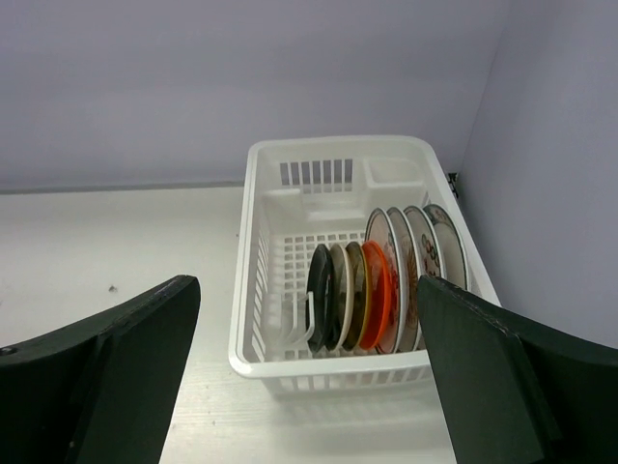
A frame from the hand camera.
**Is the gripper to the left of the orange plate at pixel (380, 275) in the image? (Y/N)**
Y

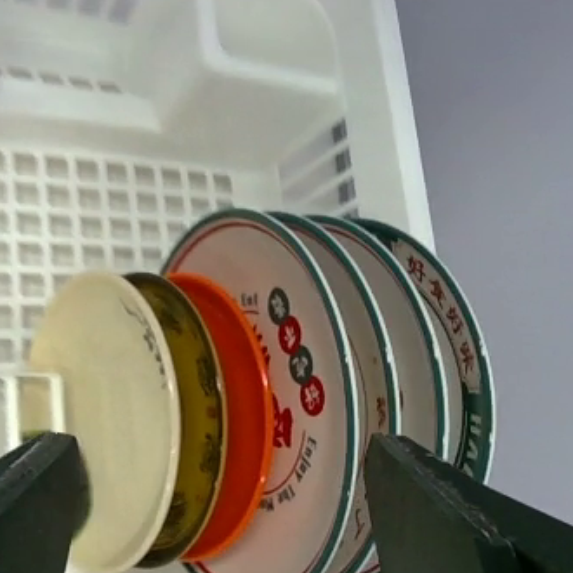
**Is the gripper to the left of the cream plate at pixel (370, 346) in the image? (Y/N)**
Y

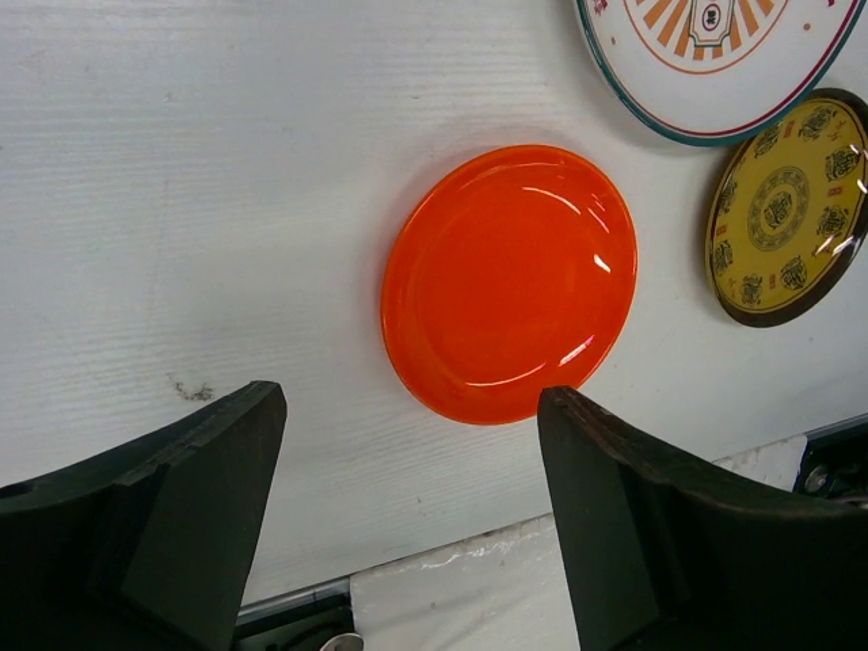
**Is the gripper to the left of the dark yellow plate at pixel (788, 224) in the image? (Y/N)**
Y

